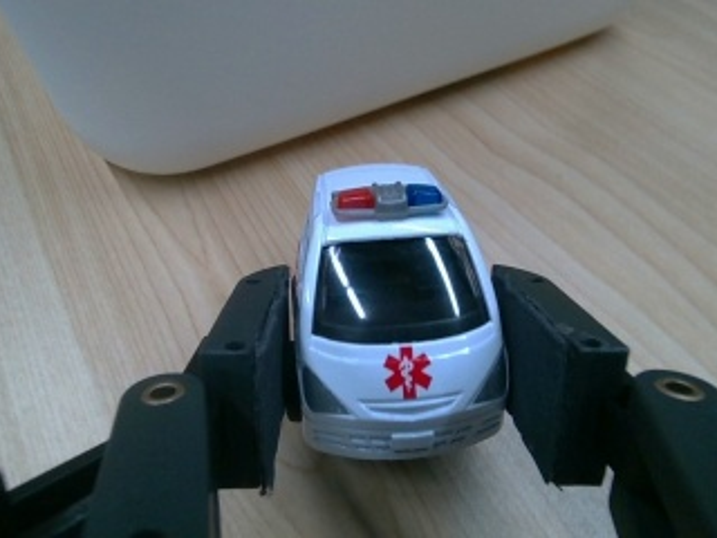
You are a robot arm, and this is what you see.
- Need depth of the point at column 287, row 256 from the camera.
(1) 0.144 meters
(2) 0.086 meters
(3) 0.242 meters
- (1) 0.144 meters
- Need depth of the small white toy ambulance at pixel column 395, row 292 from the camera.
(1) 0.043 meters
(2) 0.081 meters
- (2) 0.081 meters
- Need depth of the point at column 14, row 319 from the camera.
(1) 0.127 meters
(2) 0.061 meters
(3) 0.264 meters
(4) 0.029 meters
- (1) 0.127 meters
